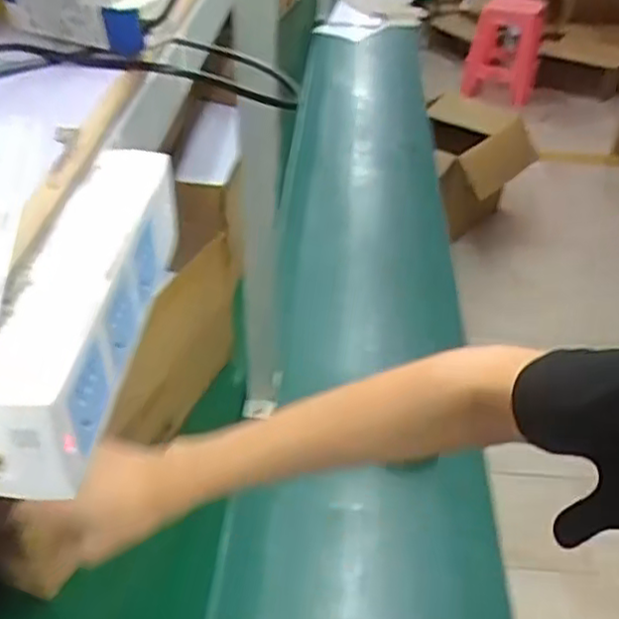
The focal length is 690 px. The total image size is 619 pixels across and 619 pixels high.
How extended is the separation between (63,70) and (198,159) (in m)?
0.853

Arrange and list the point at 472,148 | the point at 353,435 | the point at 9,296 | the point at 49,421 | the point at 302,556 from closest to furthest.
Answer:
the point at 49,421, the point at 9,296, the point at 353,435, the point at 302,556, the point at 472,148

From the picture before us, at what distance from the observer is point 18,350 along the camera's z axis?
22.1 cm

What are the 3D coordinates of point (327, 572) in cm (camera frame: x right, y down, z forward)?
(2.2, 31.5, 80.4)

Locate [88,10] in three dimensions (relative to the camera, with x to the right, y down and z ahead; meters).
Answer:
(-0.118, -0.160, 0.384)

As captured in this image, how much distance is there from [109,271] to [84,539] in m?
0.313

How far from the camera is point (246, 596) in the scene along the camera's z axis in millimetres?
767

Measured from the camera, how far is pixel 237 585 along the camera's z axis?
77.0 centimetres

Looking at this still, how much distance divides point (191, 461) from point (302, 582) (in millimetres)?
375

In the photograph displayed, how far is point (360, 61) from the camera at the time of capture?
2.332m

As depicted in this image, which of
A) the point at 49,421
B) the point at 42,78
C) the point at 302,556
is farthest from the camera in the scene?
the point at 302,556

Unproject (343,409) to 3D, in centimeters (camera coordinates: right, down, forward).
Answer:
(2.3, 6.8, 46.7)

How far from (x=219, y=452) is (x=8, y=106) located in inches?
10.12

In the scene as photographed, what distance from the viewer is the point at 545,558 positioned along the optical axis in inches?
62.50

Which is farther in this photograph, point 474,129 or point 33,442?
point 474,129

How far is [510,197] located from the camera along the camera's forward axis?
267.1 centimetres

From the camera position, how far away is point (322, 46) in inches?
91.33

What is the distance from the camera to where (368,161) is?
170.4 centimetres

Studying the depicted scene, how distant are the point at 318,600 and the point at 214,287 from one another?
0.413 meters

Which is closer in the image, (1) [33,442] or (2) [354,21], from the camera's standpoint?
(1) [33,442]

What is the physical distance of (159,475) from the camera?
1.619 feet

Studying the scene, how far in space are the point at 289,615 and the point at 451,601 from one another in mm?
191

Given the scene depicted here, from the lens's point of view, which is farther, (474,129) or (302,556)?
(474,129)
